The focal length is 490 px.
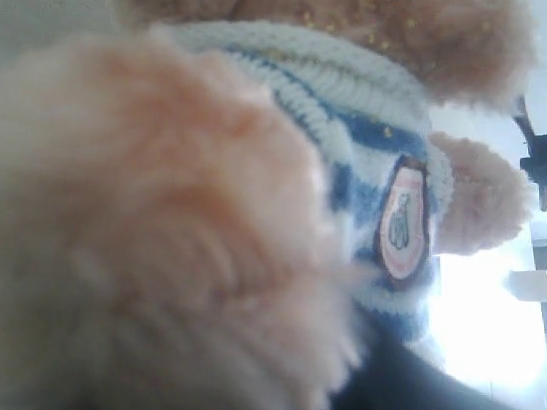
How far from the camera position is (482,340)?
824 millimetres

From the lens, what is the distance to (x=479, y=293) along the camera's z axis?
2.823 feet

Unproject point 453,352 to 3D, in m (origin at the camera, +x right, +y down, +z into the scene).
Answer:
(0.237, 0.195, 0.656)

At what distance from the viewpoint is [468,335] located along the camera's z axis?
0.742 m

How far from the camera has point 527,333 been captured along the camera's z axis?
130.4cm

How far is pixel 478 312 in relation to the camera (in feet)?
2.718

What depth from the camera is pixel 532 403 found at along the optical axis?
46.55 inches

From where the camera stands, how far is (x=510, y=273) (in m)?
1.215

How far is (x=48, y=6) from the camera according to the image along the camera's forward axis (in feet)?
0.663

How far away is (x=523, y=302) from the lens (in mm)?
1317

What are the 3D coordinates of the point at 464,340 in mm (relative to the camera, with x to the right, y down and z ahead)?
(273, 193, 712)

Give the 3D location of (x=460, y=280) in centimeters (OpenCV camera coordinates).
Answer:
(28.4, 11.5, 75.2)
